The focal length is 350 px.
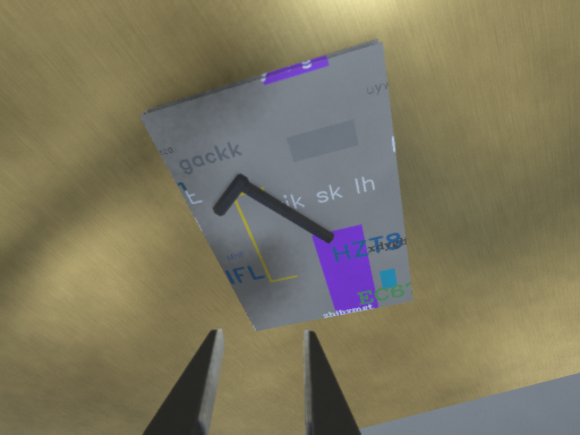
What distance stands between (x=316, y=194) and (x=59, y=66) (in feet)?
0.46

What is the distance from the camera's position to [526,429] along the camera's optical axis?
1.77 m

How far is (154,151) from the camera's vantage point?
0.19 metres

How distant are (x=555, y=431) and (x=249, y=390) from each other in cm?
222.2

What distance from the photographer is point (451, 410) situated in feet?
5.41

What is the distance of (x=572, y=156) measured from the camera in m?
0.20

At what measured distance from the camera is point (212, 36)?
158 mm

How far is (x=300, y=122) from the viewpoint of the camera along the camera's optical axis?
0.17 m

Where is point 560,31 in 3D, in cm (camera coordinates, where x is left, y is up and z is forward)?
(-12.3, 8.5, 15.9)

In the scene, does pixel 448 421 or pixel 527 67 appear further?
pixel 448 421

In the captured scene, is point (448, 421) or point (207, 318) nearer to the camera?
point (207, 318)

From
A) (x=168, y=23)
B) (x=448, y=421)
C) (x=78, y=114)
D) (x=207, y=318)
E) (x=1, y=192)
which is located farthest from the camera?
(x=448, y=421)

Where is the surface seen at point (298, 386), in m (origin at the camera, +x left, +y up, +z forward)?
(-0.008, -0.159, 0.328)

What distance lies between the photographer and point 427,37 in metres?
0.16

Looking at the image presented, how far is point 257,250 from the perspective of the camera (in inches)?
8.60

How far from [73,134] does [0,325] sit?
0.19m

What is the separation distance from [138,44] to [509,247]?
248 mm
